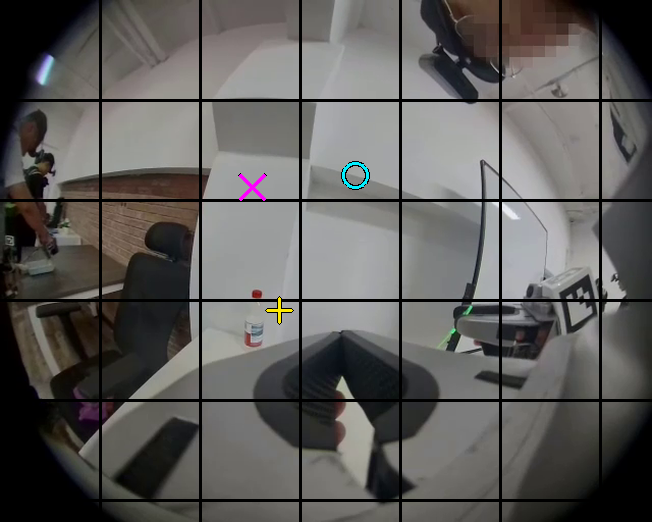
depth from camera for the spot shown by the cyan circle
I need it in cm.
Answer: 55.1 centimetres.
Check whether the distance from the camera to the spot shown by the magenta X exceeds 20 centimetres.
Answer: Yes.
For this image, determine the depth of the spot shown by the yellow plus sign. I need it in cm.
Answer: 52.6 centimetres.
